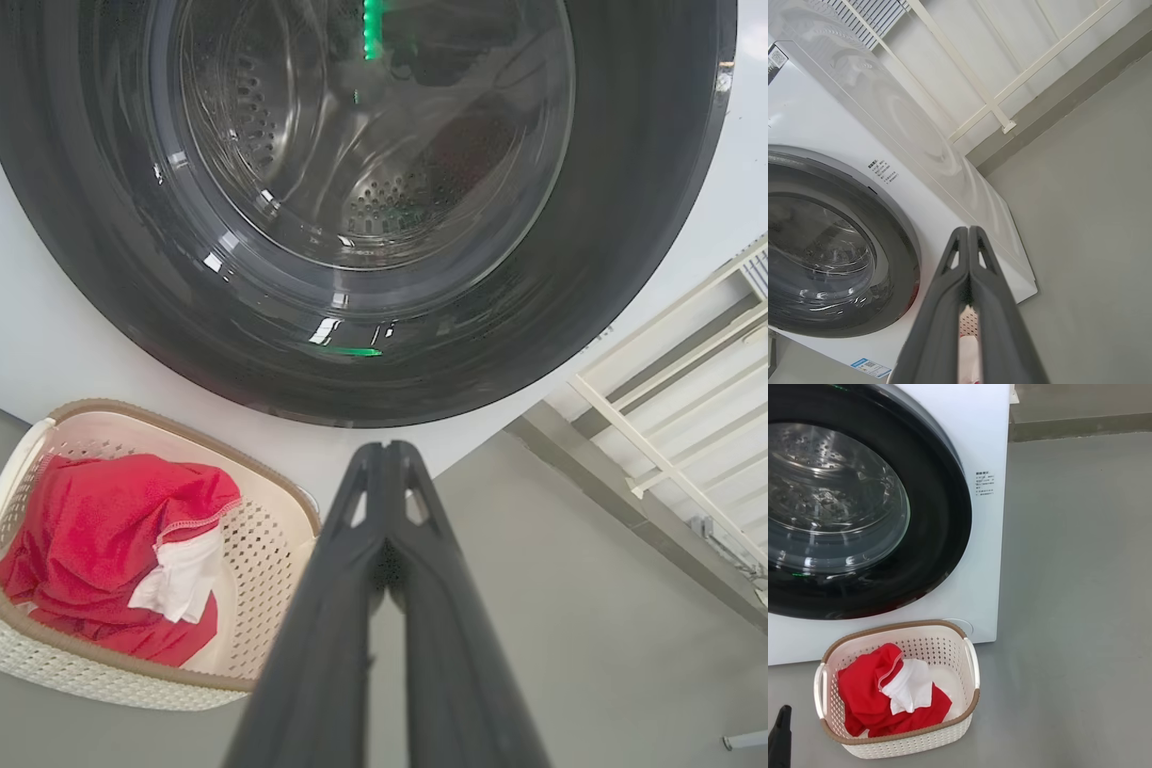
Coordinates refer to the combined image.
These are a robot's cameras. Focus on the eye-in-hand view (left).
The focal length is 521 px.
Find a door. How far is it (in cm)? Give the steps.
Location: (608, 268)
Edge pixels: (26, 214), (688, 214)
Apparent span = 688 − 26 = 662 px
Actual span ≈ 47.5 cm
Depth = focal length × actual span ÷ apparent span = 521 × 47.5 ÷ 662 = 37.4 cm
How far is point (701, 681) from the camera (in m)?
1.36
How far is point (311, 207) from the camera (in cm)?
44.6
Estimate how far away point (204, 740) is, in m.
0.47
